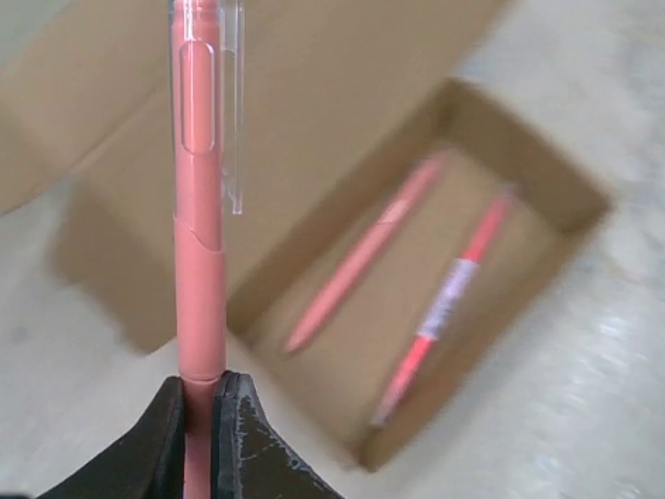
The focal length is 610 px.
Operator: Does the surface at <308, 190> appear deeper in the image than the surface at <11, 2>? Answer yes or no.
Robot: no
Operator: What's the distance to the surface at <537, 443> from the camera position? (Unit: centimeters)
Robot: approx. 32.5 centimetres
Operator: Which one's further back, the surface at <395, 373> or the surface at <227, 416>?
Robot: the surface at <395, 373>
Operator: Would you say the surface at <96, 373> lies more than 13 centimetres from where the camera is? Answer yes or no.
Robot: yes
Operator: What's the range from the camera to the surface at <374, 172>? (Unit: centimeters)
Robot: approx. 32.5 centimetres
